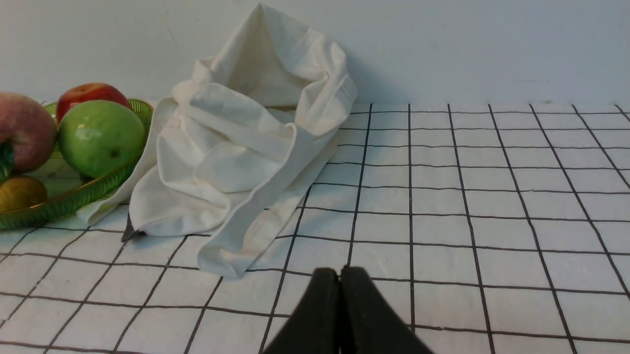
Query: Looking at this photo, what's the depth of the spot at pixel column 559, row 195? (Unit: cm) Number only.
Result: 40.6
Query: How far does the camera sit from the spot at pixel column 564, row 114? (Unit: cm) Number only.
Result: 53.1
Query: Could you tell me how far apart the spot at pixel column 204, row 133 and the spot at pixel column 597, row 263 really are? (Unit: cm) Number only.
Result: 32.9
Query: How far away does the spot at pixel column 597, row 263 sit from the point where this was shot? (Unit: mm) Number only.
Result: 336
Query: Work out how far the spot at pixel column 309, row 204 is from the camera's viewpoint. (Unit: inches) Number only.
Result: 16.4
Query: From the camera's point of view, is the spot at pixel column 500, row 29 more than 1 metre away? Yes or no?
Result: No
